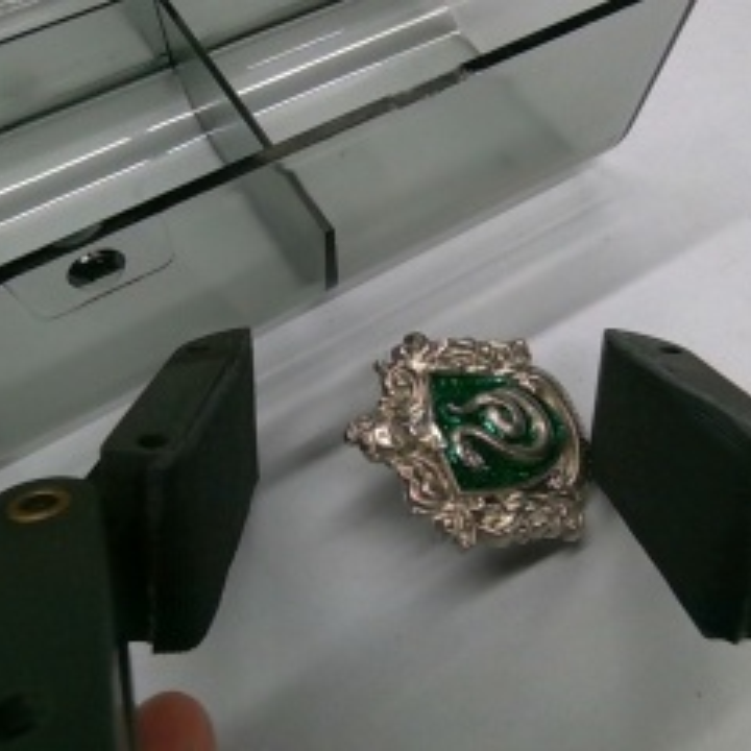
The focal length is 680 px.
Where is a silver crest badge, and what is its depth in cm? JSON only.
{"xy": [470, 427], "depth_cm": 9.9}
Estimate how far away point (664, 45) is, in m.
0.101
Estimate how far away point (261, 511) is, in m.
0.104
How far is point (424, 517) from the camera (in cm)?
9.4
